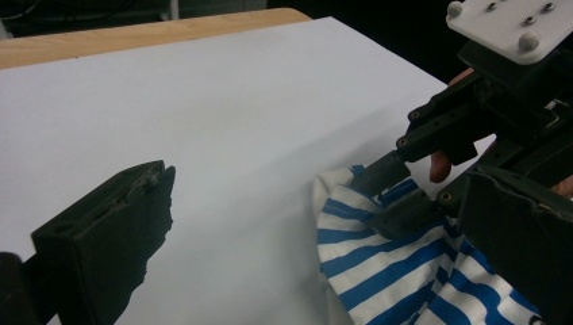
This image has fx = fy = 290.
Q1. Farther one, the spot at pixel 414,251 or the spot at pixel 146,84?
A1. the spot at pixel 146,84

Q2. What is the depth value of the spot at pixel 23,251?
A2. 0.165 m

Q3. How distant is the spot at pixel 260,12 from the spot at pixel 52,44?
A3. 0.319 m

Q4. Would you say the spot at pixel 295,241 is behind the spot at pixel 431,195, depth-wise, from the camera's view?
A4. no

Q5. Distance from the spot at pixel 431,195 to the spot at pixel 295,241?
A5. 0.138 m

Q6. Is it the spot at pixel 52,44 or the spot at pixel 260,12 that's closer to the camera?
A6. the spot at pixel 52,44

Q7. What's the length of the vector from the spot at pixel 414,251 to the spot at pixel 146,84?
A7. 0.276 m

